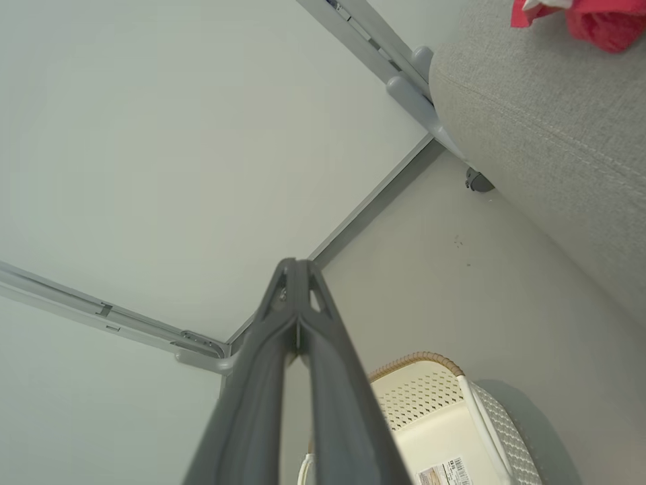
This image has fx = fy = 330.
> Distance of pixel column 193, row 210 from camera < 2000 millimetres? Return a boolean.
True
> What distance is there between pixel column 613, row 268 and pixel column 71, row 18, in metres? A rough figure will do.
0.85 metres.
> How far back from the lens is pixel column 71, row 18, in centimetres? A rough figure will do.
54 centimetres.
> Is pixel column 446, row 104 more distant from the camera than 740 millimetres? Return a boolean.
False
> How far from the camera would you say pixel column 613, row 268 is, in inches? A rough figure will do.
10 inches.
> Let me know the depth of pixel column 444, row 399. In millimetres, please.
518 millimetres.
